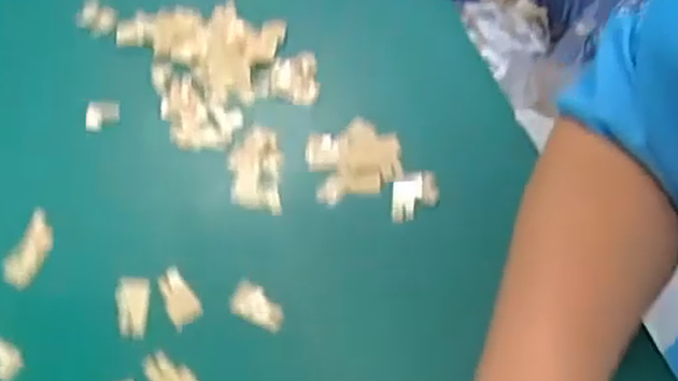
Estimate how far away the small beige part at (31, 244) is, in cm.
44.0
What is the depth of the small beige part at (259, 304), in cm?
41.9
